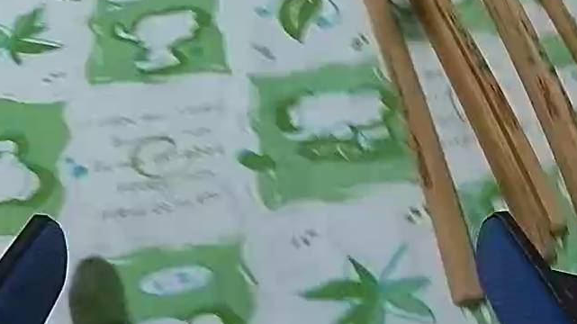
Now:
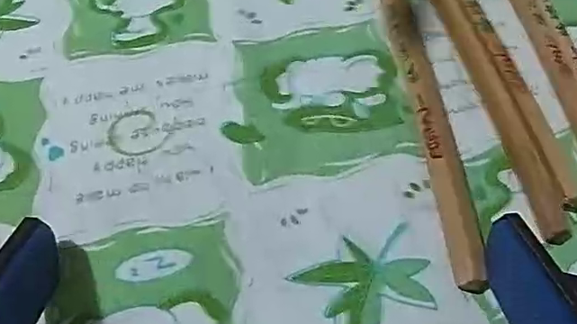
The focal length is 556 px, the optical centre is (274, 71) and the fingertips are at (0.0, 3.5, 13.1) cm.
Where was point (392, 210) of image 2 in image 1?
[394, 233]
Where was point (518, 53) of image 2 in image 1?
[510, 92]
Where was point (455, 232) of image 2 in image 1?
[450, 253]
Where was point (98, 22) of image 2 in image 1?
[119, 50]
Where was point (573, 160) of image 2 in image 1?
[559, 192]
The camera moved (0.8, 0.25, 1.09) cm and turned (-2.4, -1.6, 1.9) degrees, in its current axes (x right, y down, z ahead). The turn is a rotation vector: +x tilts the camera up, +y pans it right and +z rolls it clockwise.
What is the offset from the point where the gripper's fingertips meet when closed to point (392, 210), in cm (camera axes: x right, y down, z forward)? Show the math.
Match in image 1: (394, 233)
Lens distortion: too large to triangulate
Depth by eye ≈ 12.1 cm
Right of the camera ≈ 2.7 cm
Down from the camera ≈ 3.2 cm
Offset = (right, down, depth) - fingertips = (2.7, 3.2, 12.1) - (0.0, 3.5, 13.1) = (2.7, -0.3, -1.0) cm
Between the fingers? maybe
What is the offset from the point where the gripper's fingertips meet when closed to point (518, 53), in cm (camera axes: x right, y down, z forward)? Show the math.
Match in image 1: (510, 92)
Lens distortion: noticeable, but triangulation still works here
Without the rotation = (510, 92) rotated by (2.4, 1.6, -1.9) degrees = (529, 61)
Disparity in x = 529 - 518 = 11 px
Pixels from centre = 529 - 274 = 255 px
Depth = (focal length * move right - pixels from centre * move ahead) / disparity = (556 * 0.8 - 255 * 1.09) / 11 = (444.8 - 277.95) / 11 = 166.85 / 11 = 15.2 cm
Right of the camera ≈ 7.2 cm
Down from the camera ≈ -0.5 cm
Offset = (right, down, depth) - fingertips = (7.2, -0.5, 15.2) - (0.0, 3.5, 13.1) = (7.2, -4.0, 2.1) cm
Between the fingers? no
